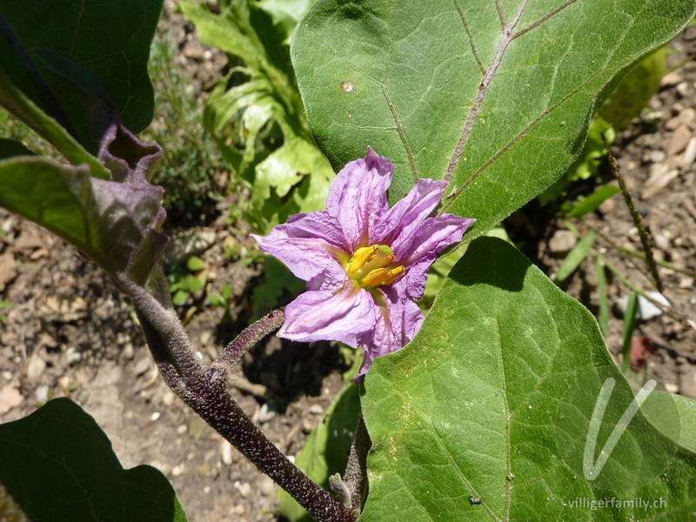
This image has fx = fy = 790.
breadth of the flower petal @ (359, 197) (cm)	1.3
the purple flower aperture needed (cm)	4.0
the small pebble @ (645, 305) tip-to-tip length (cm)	2.1
